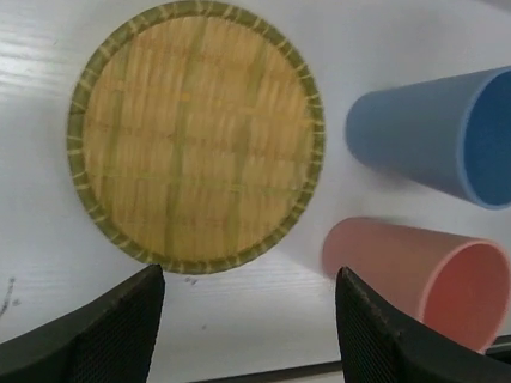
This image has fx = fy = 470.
I'm about to grab the woven plate. How wide is it? Answer: approx. 17.6 cm
Let me check the distance from the blue cup at (496, 149) to the red cup at (448, 280). Answer: approx. 10.2 cm
